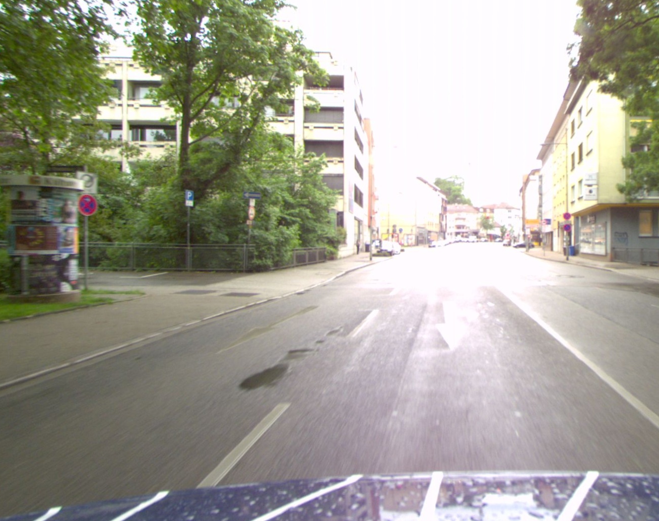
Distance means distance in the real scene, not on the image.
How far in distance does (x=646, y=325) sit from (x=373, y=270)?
703 inches

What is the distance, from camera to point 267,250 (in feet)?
71.5

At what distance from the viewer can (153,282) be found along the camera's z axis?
18609mm

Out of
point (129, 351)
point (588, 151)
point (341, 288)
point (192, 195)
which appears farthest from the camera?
point (588, 151)

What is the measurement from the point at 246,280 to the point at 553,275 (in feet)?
41.8

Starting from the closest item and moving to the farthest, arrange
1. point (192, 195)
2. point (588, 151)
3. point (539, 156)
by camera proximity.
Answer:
point (192, 195)
point (588, 151)
point (539, 156)

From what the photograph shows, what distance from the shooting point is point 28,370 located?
23.5 ft

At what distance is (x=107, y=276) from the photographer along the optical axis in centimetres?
2082

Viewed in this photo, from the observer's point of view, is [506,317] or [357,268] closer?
[506,317]

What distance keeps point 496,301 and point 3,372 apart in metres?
9.43

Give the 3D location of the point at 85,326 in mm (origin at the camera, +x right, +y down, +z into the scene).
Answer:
(-4401, 1219, 10170)

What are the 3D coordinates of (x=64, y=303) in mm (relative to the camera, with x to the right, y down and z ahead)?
(-5549, 915, 11897)

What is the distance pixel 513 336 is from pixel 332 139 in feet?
123

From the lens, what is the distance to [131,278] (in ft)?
65.5

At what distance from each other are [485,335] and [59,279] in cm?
946

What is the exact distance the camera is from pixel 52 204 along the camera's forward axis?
1165 cm

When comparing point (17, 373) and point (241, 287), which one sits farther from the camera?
point (241, 287)

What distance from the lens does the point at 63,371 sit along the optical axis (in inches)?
279

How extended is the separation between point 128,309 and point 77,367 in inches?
205

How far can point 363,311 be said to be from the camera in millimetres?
11114

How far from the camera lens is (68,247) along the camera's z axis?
39.5ft

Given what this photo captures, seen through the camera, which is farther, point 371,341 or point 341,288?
point 341,288

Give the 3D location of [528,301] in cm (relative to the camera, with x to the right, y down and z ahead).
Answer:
(522, 107, 1115)
